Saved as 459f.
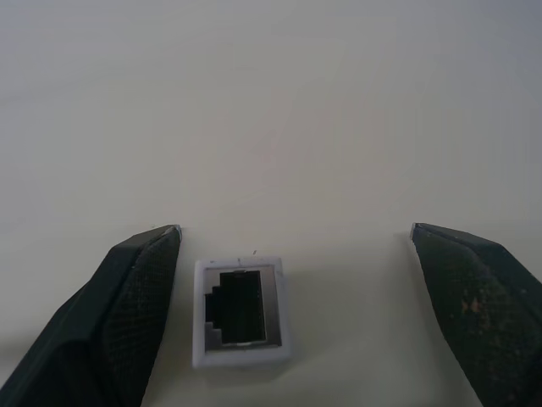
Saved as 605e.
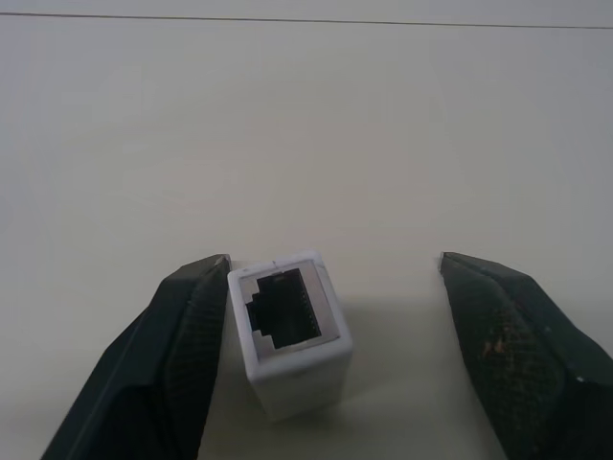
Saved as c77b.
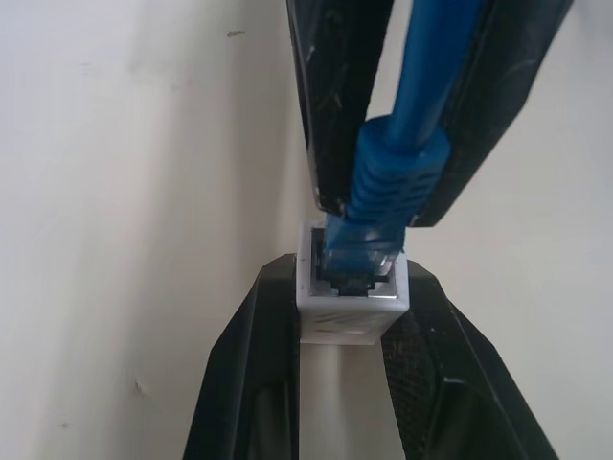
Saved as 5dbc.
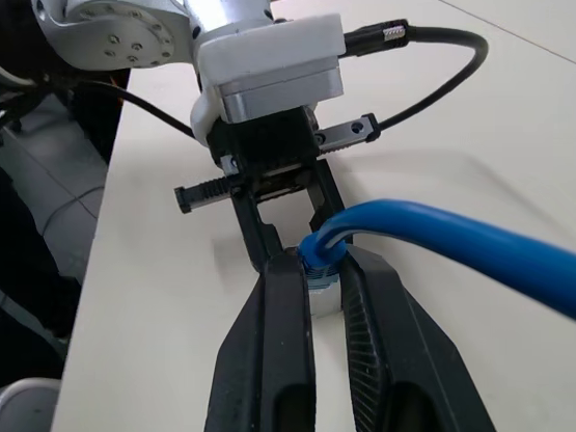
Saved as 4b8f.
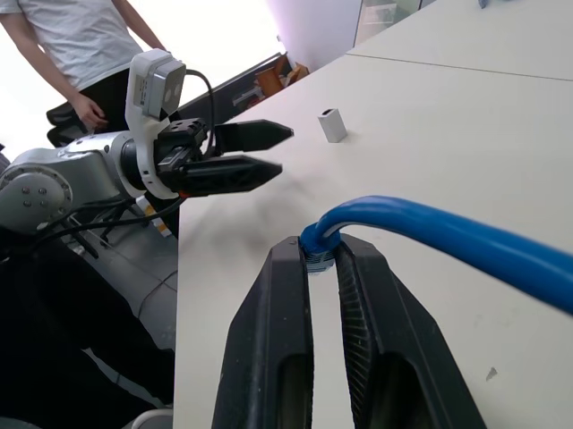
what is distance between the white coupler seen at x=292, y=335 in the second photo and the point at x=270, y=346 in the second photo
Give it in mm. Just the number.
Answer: 8
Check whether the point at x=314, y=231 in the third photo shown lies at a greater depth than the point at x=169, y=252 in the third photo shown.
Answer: No.
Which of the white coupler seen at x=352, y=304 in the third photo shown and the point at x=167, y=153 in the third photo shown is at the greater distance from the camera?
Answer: point at x=167, y=153 in the third photo shown
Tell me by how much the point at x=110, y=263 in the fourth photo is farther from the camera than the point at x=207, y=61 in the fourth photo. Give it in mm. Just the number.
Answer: 124
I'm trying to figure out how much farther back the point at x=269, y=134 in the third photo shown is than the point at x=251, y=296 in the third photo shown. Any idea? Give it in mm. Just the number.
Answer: 51
